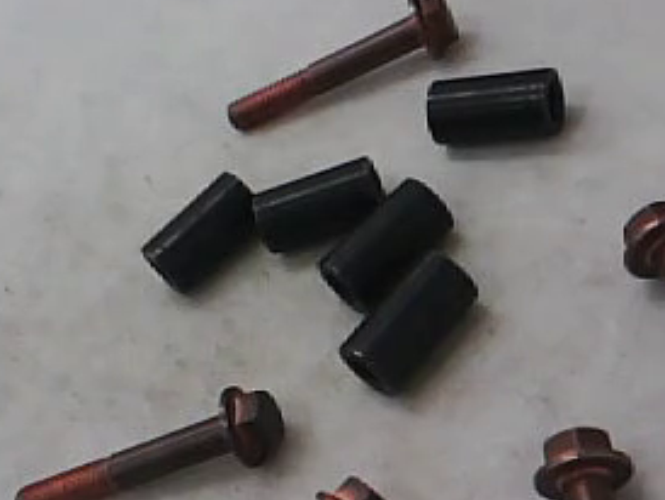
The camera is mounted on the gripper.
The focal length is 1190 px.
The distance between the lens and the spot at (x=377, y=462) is 27.3 cm.
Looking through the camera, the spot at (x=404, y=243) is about 29.4 cm away.
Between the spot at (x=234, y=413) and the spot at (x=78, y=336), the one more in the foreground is the spot at (x=234, y=413).
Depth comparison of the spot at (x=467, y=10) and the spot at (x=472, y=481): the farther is the spot at (x=467, y=10).
